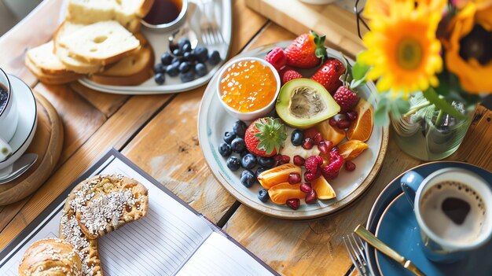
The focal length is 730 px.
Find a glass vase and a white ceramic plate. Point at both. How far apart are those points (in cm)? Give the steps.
Glass vase: at (430, 130), depth ≈ 92.6 cm
White ceramic plate: at (248, 196), depth ≈ 96.6 cm
Offset in the image plane ≈ 24.6 cm
Depth offset = 96.6 - 92.6 = 4.0 cm
Total distance = sqrt(offset in the image plane^2 + depth offset^2) = sqrt(24.6^2 + 4.0^2) = 24.9 cm
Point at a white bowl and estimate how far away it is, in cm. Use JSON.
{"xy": [254, 112], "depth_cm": 98.1}
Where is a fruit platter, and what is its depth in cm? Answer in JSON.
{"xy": [291, 130], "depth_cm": 99.5}
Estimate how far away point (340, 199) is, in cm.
94.6
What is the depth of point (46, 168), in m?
1.019
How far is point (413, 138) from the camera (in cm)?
96.8
